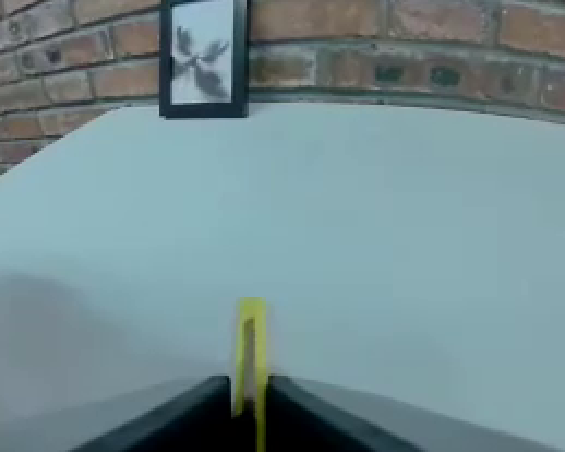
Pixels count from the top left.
How far is the spot at (308, 265) from where the picture was taken (cm)? No need to be exact. Write numbers in words.
Answer:
Seventeen centimetres
depth of the spot at (537, 418)
Report lengths in cm. No need to be exact. Write numbers in words.
Answer:
Ten centimetres
So which is further, the spot at (489, 188) or the spot at (378, 287)?
Answer:
The spot at (489, 188)
What distance is the spot at (53, 291) from the camera at (cm)? No need to be exact. Write numbers in words.
Answer:
Sixteen centimetres
